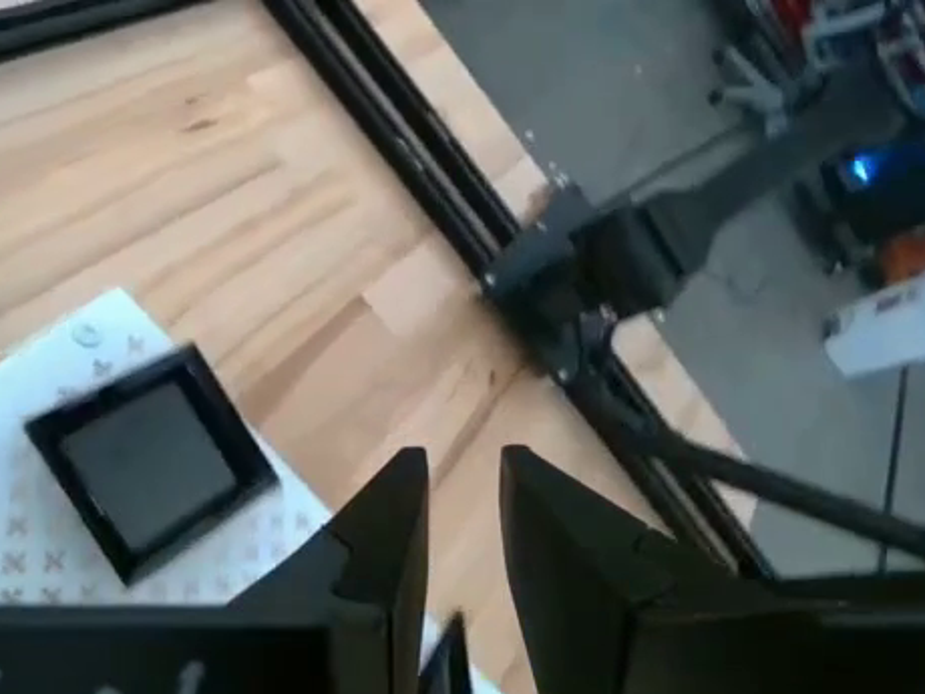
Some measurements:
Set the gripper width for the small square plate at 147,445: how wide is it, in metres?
roughly 0.064 metres
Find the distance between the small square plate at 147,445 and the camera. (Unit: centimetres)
Maybe 22.7 centimetres.
